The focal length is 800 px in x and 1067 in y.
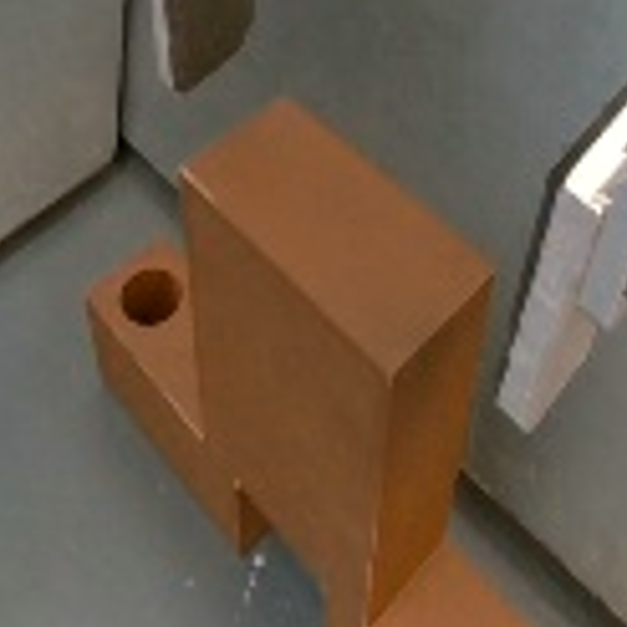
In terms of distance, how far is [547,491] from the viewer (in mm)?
227

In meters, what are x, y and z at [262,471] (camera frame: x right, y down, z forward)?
(-0.013, 0.029, 0.196)

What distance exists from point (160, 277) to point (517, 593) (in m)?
0.131

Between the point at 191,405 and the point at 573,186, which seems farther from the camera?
the point at 191,405

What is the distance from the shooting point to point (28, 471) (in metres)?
0.248

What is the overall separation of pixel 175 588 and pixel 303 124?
0.110 meters

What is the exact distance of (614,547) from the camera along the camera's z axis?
217mm

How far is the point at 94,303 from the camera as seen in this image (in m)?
0.245

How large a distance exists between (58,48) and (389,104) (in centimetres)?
13.3

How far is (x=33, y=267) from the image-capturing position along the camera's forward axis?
29.6 centimetres

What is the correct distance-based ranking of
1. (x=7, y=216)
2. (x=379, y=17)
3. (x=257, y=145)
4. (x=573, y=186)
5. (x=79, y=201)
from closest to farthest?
(x=573, y=186), (x=257, y=145), (x=379, y=17), (x=7, y=216), (x=79, y=201)

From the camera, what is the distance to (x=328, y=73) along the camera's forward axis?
0.278 m

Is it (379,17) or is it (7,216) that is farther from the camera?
(7,216)

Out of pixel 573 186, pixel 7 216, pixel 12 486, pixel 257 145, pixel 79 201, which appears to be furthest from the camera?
pixel 79 201

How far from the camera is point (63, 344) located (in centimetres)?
27.6

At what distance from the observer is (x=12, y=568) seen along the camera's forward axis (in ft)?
0.753

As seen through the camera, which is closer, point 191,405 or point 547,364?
point 547,364

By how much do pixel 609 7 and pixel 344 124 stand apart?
0.087m

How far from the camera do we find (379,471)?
154 mm

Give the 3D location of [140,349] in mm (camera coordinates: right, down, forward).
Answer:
(-51, 8, 235)

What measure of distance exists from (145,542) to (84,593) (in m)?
0.021

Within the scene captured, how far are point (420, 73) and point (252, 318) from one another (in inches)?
4.63

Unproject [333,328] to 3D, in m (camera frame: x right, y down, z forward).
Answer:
(0.004, 0.002, 0.147)
